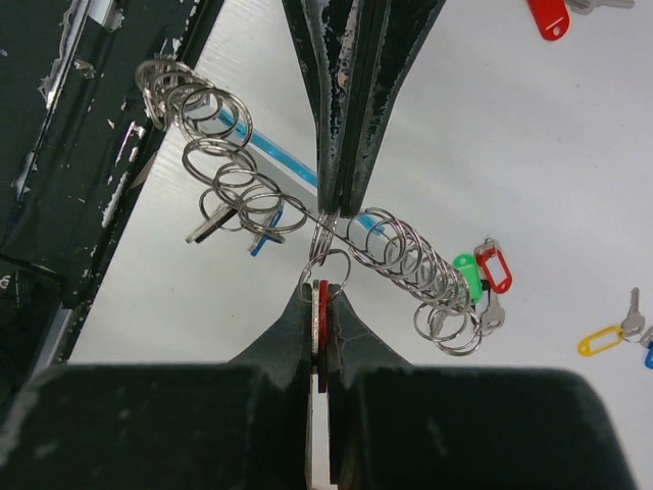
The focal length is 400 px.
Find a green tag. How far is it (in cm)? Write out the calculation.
Position in the image: (461, 260)
Edges: (460, 254), (481, 295)
Apparent span = √((481 − 460)² + (295 − 254)²) = 46 px
Physical span ≈ 4.3 cm
Depth = focal length × physical span / apparent span = 400 × 4.3 / 46 = 37.4 cm
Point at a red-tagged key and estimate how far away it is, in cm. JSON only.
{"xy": [491, 260], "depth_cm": 35.2}
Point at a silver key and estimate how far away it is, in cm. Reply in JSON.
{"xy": [634, 324], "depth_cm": 40.2}
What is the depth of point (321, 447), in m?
0.092
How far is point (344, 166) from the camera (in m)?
0.107
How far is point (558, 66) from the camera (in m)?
0.315
